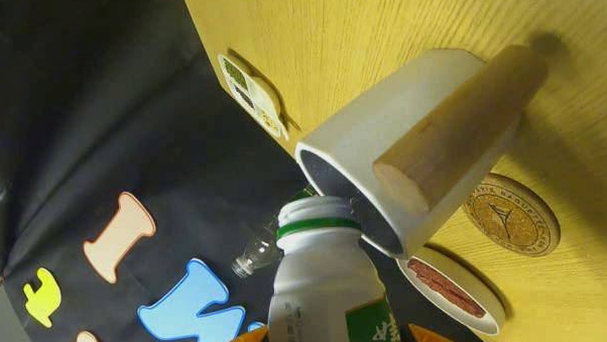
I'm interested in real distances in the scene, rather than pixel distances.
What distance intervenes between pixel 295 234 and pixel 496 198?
5.26 inches

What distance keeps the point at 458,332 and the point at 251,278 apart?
54.9 cm

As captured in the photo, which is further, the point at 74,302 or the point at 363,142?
the point at 74,302

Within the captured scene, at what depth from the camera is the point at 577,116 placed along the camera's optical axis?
0.10m

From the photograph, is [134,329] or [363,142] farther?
[134,329]

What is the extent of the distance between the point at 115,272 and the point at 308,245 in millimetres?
999

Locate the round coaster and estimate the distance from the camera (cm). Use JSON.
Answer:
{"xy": [513, 214], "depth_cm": 17.5}

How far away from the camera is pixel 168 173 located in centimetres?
94.8

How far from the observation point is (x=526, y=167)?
0.486 ft

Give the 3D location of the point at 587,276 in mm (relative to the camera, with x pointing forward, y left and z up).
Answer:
(150, -189, -78)

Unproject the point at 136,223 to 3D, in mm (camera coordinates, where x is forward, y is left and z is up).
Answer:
(907, 513, -168)

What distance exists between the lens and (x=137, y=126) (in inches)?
39.36

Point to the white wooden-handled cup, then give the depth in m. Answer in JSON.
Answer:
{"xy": [387, 127], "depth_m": 0.113}

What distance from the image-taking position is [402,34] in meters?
0.16

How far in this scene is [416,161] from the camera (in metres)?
0.08

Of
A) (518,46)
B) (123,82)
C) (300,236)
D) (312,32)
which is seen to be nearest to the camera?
(518,46)

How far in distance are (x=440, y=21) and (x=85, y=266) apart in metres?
1.19

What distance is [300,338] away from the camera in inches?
4.00

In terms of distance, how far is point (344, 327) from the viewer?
0.10 meters
